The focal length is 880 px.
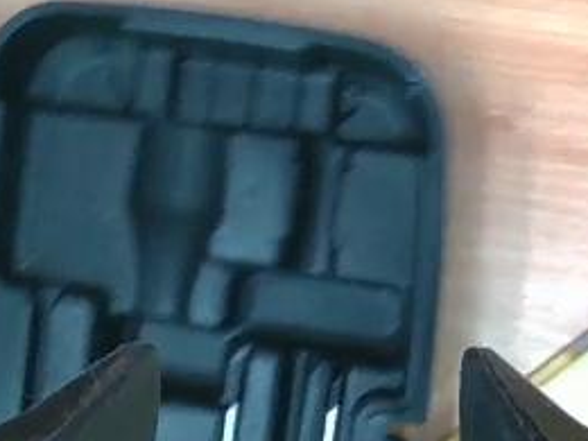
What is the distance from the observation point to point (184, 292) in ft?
0.905

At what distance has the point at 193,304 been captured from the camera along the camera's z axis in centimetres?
27.5

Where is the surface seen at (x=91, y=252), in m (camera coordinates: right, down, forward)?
(-0.063, 0.010, 0.281)

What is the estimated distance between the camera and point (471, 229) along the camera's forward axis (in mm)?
274

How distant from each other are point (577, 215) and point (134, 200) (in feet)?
0.455

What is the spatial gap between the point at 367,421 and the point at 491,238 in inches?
2.76

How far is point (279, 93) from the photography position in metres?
0.280

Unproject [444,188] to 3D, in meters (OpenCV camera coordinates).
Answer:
(0.043, -0.009, 0.248)

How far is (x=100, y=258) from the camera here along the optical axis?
0.922 ft

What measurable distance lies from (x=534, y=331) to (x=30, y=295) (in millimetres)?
158

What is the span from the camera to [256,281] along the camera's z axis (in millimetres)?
271

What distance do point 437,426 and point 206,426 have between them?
0.237 feet

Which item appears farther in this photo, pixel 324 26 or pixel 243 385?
pixel 324 26

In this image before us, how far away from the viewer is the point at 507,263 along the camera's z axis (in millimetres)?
272

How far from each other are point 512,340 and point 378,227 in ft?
0.192

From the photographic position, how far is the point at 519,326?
271 millimetres

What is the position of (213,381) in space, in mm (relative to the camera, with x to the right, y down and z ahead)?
(-25, 50, 274)

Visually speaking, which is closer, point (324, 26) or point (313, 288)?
point (313, 288)

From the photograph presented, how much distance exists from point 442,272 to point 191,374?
8.5 cm

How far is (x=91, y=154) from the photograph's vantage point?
11.15 inches
